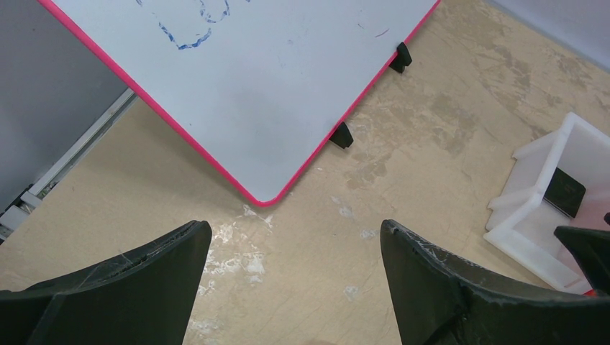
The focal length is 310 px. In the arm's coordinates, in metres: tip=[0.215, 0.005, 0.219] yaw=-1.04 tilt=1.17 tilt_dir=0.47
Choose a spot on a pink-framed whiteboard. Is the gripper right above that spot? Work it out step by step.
Pink-framed whiteboard: pixel (252, 71)
Spot straight below the gripper: (274, 258)
Gap right in the image ≈ -0.032 m
Gap up in the image ≈ 0.161 m
Image right, in the arm's axes = (cos(yaw), sin(yaw)) = (cos(-1.04), sin(-1.04)) = (0.506, -0.862)
Image up, in the arm's axes = (-sin(yaw), cos(yaw)) = (0.862, 0.506)
Move = gap right · image right + gap up · image up = -0.032 · (0.506, -0.862) + 0.161 · (0.862, 0.506) = (0.123, 0.109) m
Target = tip + move = (0.215, 0.005) + (0.123, 0.109) = (0.338, 0.114) m
Length of the move = √(0.123² + 0.109²) = 0.164 m
Lined up (within 0.02 m)? 0.164 ≥ 0.02, so no
